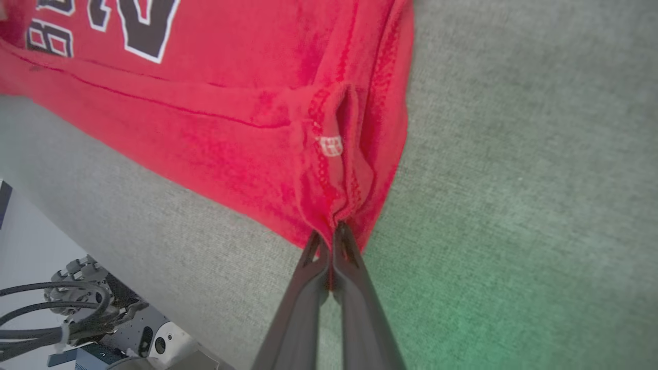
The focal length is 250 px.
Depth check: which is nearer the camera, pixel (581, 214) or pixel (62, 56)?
pixel (581, 214)
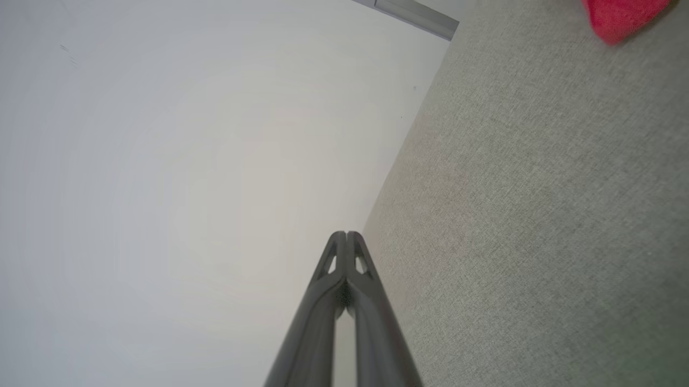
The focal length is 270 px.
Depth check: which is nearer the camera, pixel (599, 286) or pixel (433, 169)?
pixel (599, 286)
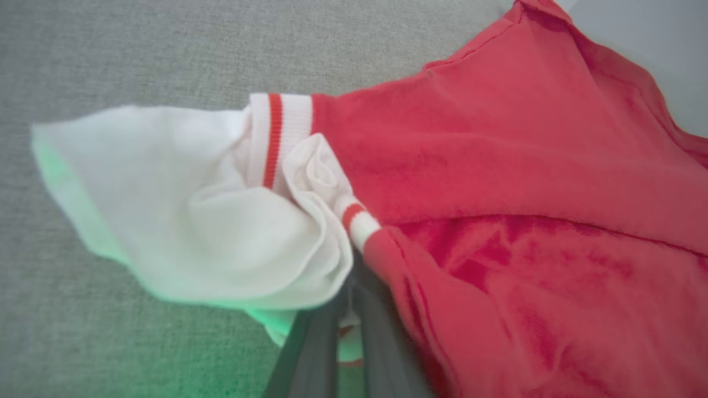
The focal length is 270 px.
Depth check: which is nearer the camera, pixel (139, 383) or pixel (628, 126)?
pixel (139, 383)
